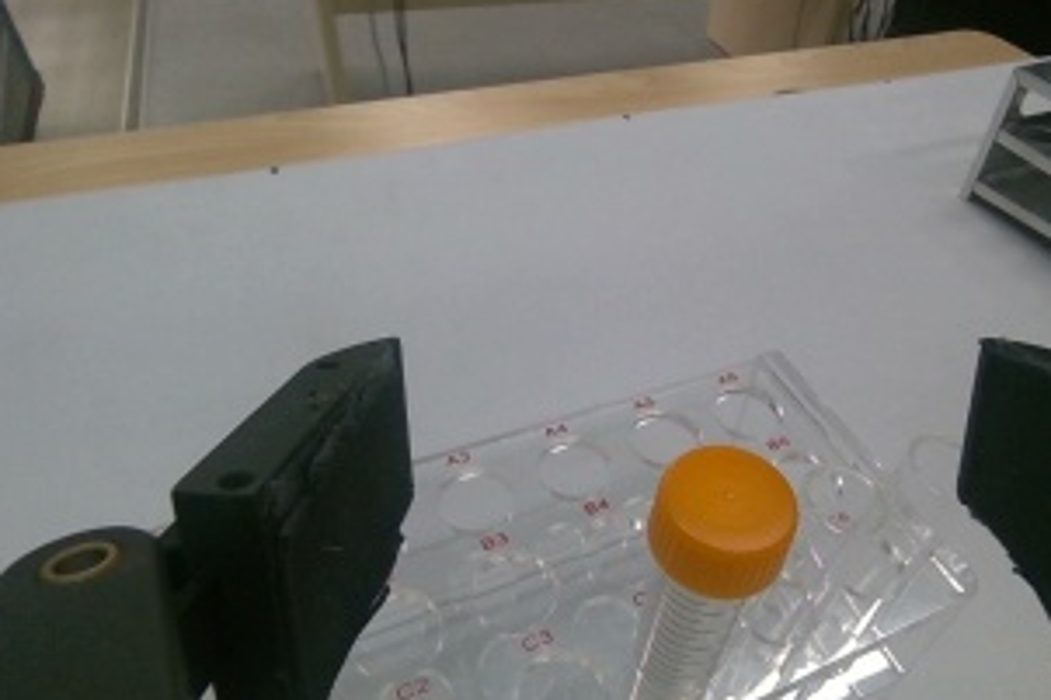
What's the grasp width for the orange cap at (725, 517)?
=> roughly 2.0 cm
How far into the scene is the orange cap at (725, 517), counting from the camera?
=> I'd say 10.7 cm.
